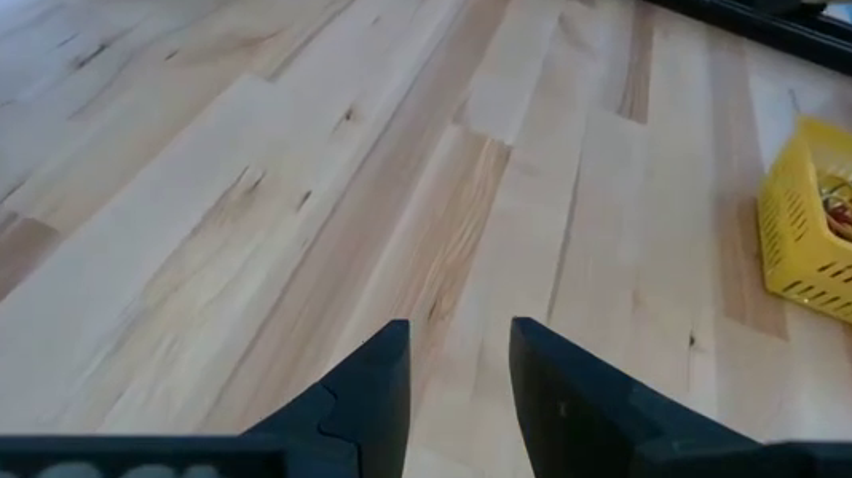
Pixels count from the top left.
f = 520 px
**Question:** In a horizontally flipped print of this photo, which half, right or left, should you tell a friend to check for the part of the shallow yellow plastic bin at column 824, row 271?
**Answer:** left

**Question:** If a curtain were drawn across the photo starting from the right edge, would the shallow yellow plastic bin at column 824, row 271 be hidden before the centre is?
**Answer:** yes

